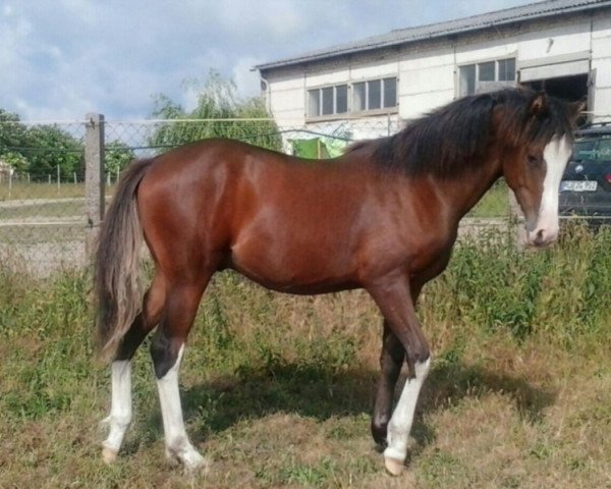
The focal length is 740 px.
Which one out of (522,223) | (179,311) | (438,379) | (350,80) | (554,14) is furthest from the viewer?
(350,80)

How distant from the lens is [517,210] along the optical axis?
21.7 ft

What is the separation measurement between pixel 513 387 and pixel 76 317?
3.30 m

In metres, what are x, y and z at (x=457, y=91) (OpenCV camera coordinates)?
(4.58, -4.61, 22.22)

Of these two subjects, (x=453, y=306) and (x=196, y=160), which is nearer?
(x=196, y=160)

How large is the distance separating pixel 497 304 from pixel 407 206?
7.79 ft

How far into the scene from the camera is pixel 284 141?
11656 millimetres

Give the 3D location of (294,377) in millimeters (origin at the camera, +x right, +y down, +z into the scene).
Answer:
(-79, 978, 5430)

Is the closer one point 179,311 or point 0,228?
point 179,311

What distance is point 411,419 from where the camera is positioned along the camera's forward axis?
405cm

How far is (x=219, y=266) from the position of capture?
4152 mm

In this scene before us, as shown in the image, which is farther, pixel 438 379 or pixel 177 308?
pixel 438 379

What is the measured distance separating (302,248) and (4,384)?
2332mm

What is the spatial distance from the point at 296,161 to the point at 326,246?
0.57 metres

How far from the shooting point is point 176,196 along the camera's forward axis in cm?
402

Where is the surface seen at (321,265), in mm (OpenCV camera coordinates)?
(87, 115, 4055)

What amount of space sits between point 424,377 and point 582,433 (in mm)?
1143

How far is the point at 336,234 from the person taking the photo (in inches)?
159

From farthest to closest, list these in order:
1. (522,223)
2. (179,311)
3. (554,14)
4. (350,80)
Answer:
(350,80)
(554,14)
(522,223)
(179,311)

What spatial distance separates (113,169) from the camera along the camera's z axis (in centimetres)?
768

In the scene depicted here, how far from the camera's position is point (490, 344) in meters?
5.81

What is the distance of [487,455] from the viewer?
4.16 m

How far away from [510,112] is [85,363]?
3352mm
